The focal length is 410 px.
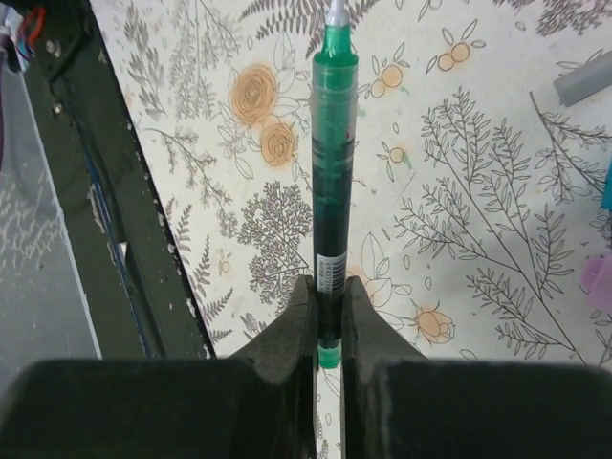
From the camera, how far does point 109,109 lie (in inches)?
14.51

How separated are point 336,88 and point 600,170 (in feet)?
0.485

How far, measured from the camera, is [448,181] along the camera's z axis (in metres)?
0.204

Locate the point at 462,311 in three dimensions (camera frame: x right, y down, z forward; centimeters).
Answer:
(7.7, 4.0, 19.8)

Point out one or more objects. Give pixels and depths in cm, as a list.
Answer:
- grey cap (598, 74): 16.4 cm
- black base rail (115, 191): 36.1 cm
- slim green pen (335, 163): 9.1 cm

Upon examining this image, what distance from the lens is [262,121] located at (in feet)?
0.893

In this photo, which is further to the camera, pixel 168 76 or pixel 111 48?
pixel 111 48

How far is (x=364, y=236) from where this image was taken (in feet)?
0.751

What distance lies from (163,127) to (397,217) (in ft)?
0.678

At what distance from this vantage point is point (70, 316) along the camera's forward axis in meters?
0.392

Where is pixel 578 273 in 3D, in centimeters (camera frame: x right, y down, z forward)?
(11.8, 1.9, 17.1)

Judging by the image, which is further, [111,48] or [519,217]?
[111,48]

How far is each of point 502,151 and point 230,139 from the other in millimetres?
176

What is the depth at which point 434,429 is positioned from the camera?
0.030 m

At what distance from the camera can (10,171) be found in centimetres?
46.8

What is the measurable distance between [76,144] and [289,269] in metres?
0.260

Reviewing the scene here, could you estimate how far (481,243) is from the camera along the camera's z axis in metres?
0.194

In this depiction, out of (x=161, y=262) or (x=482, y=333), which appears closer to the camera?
(x=482, y=333)
